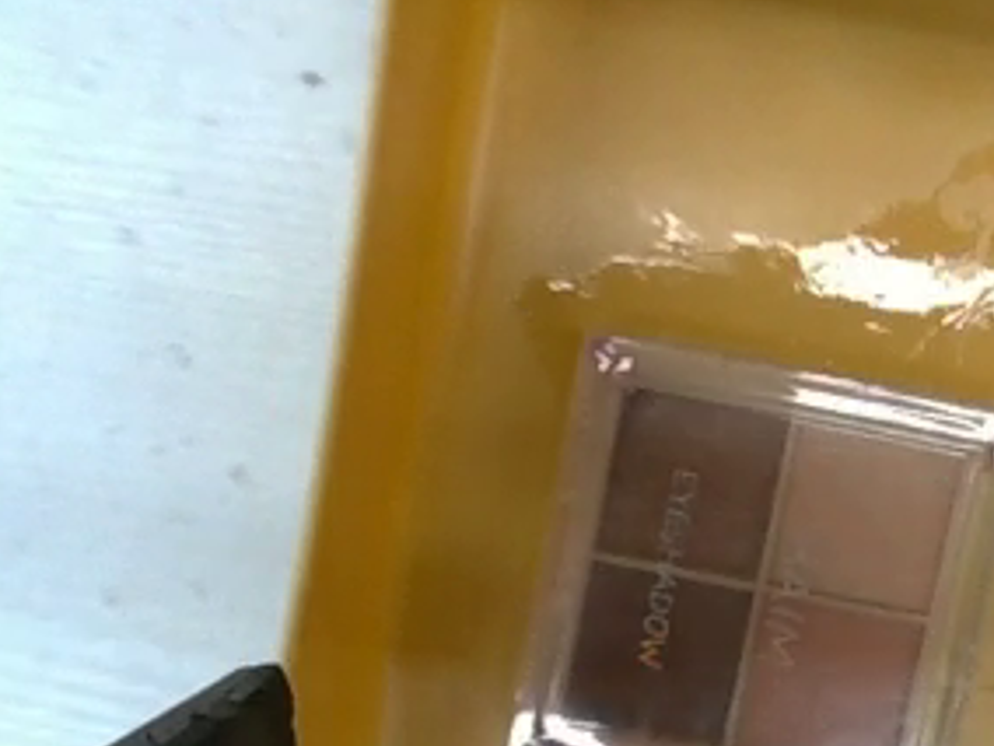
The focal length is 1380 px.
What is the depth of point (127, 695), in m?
0.221
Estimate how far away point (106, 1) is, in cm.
21.1
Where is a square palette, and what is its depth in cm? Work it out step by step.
Pixel: (764, 583)
Opposite edges: (558, 549), (975, 627)
Apparent size = √((975 - 558)² + (627 - 549)²) = 424 px
Physical size ≈ 6.5 cm
Depth = focal length × physical size / apparent size = 1380 × 6.5 / 424 = 21.2 cm
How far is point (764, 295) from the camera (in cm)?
21.4
